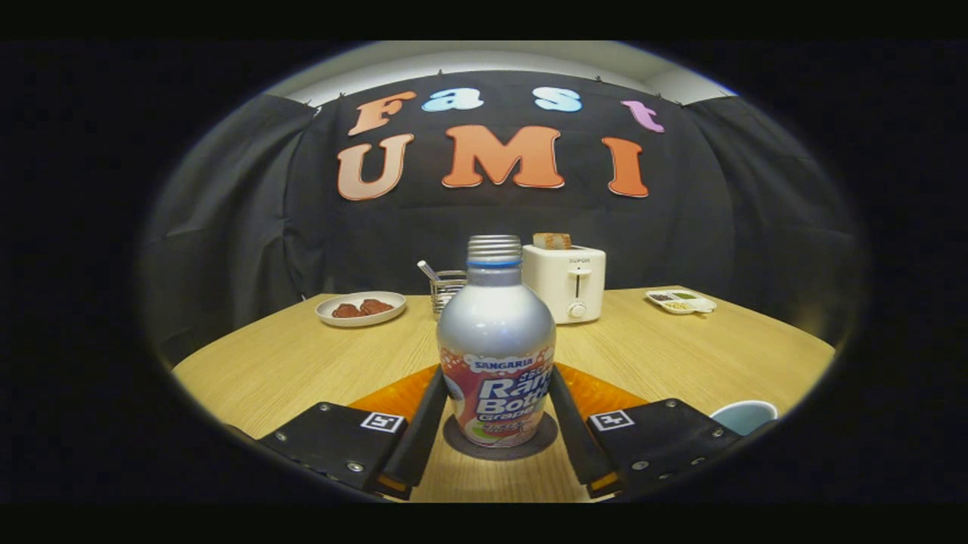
Question: How does the white toaster at [563, 273] compare with the dark round coaster at [492, 454] in distance from the camera? Answer farther or closer.
Answer: Farther.

Question: quick depth q: does the silver bottle at [495, 326] need to go farther from the cam or closer to the cam to get to the white plate at [361, 322]?
Answer: Farther.

Question: To bring the dark round coaster at [492, 454] over to the white toaster at [563, 273], does the robot need to move it down or up in the image?
Answer: Up.

Question: With the white plate at [361, 322] as the goal, is the required motion of the white toaster at [563, 273] to the left or to the right in the image?
Answer: Left.

Question: Is the silver bottle at [495, 326] wider than a width of 100mm?
Answer: Nope.

Question: Where is the white plate at [361, 322] vertically in the frame compared to the dark round coaster at [492, 454], up or down?
Answer: Up.

